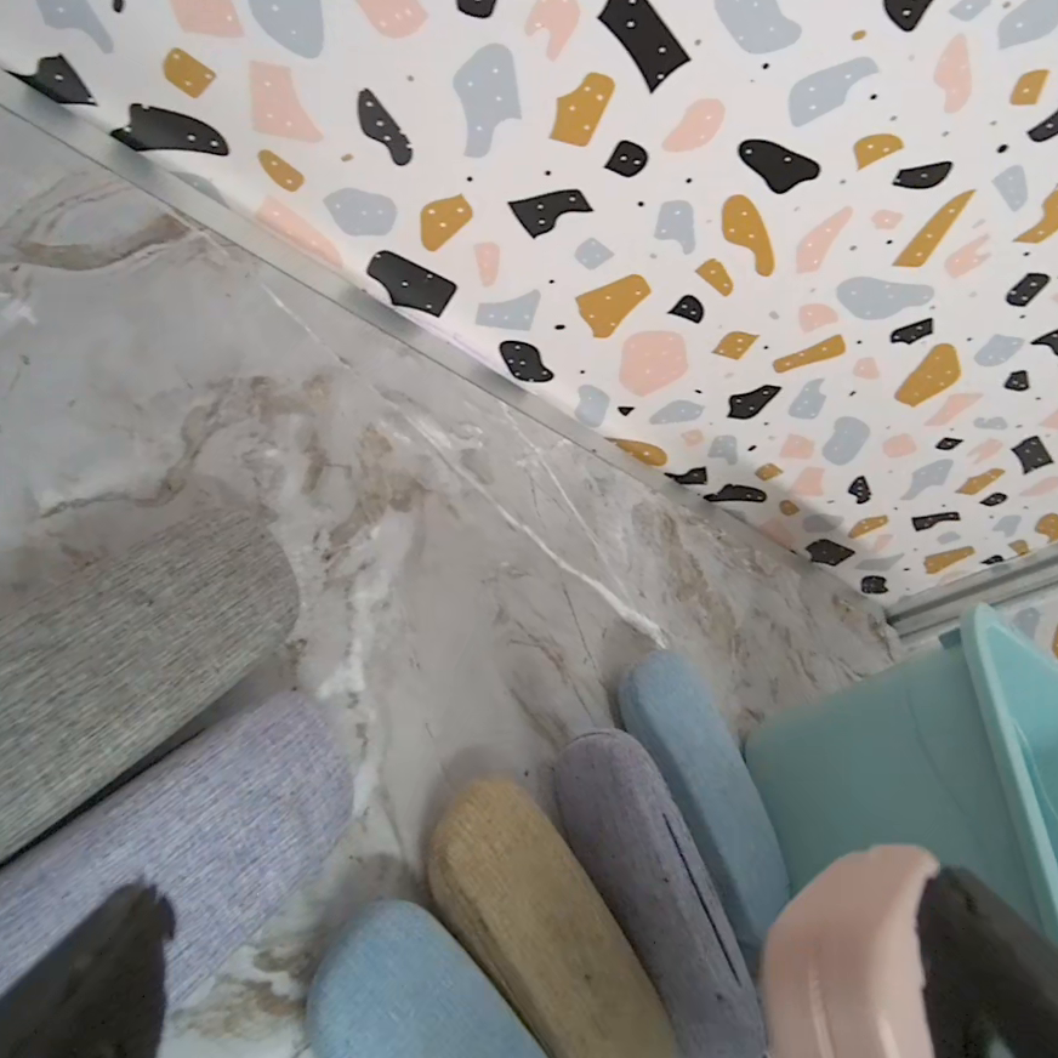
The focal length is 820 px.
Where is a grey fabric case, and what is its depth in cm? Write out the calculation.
Position in the image: (620, 818)
Opposite edges: (623, 930), (713, 887)
Apparent span = √((713 - 623)² + (930 - 887)²) = 100 px
Actual span ≈ 4.5 cm
Distance = focal length × actual span / apparent span = 820 × 4.5 / 100 = 36.9 cm
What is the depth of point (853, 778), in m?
0.480
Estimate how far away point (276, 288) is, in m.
0.420
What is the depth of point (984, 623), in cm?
46.0
